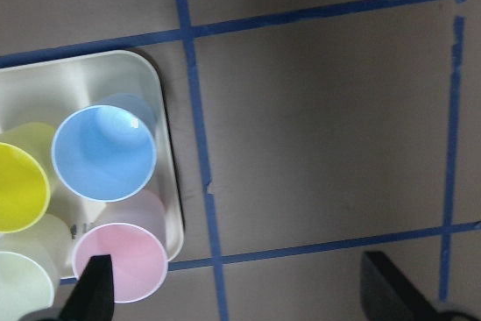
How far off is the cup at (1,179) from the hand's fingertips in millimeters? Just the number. 263
